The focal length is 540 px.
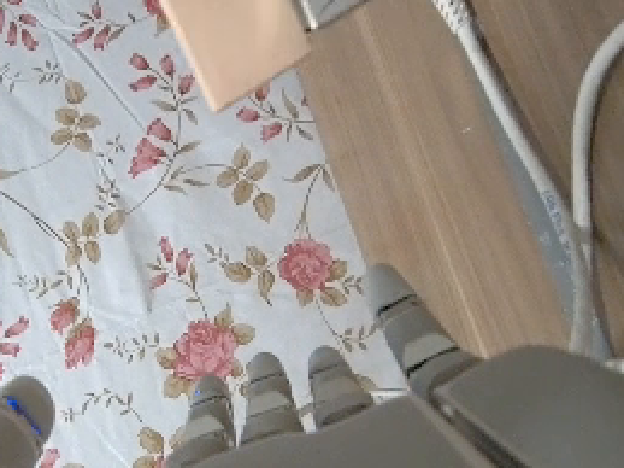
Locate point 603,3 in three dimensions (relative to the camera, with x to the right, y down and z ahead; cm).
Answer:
(8.4, -6.2, 19.7)

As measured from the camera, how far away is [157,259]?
48.8 cm

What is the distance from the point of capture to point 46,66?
0.52 m

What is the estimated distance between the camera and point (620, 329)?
0.756 feet

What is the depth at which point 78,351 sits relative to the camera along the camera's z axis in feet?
1.50

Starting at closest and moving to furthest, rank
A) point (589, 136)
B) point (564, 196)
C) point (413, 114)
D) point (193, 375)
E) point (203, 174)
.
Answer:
point (589, 136) → point (564, 196) → point (413, 114) → point (193, 375) → point (203, 174)

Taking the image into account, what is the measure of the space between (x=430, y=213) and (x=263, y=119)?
0.760 ft

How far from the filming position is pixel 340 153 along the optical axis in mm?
484

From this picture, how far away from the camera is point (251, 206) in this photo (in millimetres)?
512

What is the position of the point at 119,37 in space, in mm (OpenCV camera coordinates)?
(-196, -182, 535)

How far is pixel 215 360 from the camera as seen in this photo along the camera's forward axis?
1.551ft

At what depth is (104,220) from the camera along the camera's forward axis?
49.0cm

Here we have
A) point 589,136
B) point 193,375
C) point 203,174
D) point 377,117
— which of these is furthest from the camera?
point 203,174

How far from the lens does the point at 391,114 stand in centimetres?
36.7

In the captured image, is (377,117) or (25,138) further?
(25,138)

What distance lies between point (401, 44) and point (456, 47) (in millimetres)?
55

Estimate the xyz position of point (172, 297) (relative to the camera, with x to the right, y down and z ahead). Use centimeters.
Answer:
(-13.0, 5.4, 48.1)

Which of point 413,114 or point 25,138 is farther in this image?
point 25,138

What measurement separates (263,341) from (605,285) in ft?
0.99

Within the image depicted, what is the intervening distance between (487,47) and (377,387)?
30.9cm

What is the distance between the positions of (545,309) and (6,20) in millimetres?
545

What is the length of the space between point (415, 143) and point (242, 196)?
0.21 metres

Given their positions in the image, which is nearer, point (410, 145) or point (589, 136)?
point (589, 136)
